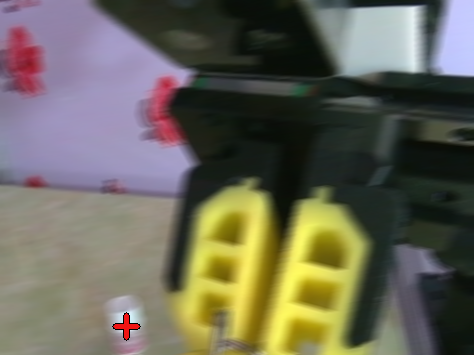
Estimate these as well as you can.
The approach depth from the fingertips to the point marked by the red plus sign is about 215 millimeters.
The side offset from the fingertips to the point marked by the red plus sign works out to 80 millimeters left.
